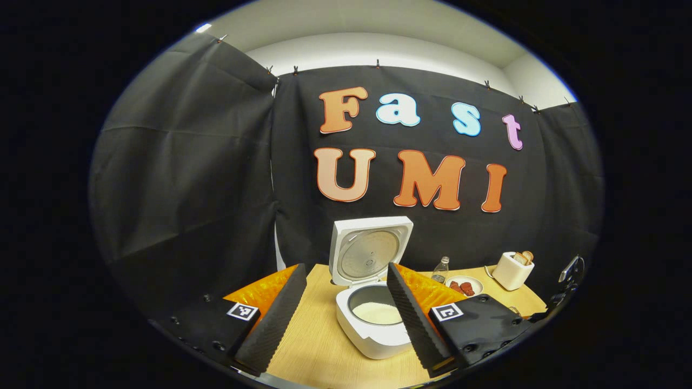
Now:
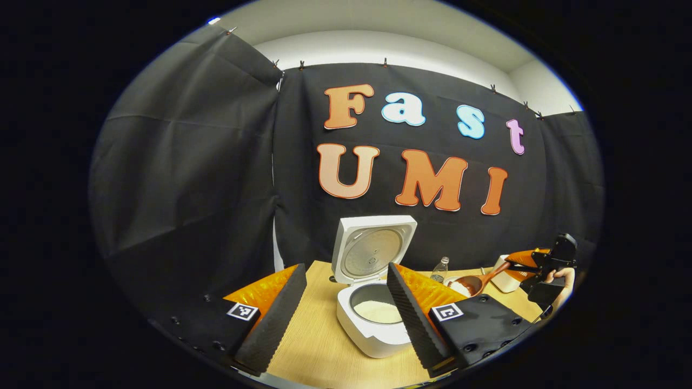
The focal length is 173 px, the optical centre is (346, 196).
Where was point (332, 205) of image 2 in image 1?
[331, 208]
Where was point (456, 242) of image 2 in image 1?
[457, 241]
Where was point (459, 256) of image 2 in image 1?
[461, 255]
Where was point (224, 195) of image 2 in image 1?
[224, 201]
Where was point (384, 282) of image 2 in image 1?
[383, 283]
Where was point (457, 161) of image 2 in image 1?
[454, 159]
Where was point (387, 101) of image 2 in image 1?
[381, 103]
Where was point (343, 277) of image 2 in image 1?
[341, 280]
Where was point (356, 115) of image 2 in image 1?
[351, 119]
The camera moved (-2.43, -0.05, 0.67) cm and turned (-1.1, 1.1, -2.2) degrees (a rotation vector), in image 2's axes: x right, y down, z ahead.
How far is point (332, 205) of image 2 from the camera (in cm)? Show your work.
In image 1: (331, 208)
Lens distortion: small
Corrected for the turn = (331, 208) rotated by (1.1, -1.1, 2.2) degrees = (327, 204)
Disparity in x = 327 − 332 = -5 px, too small to triangulate
Estimated depth ≈ 93.3 cm
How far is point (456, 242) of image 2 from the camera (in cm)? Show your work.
In image 1: (457, 241)
Lens distortion: too large to triangulate
Estimated depth ≈ 80.2 cm
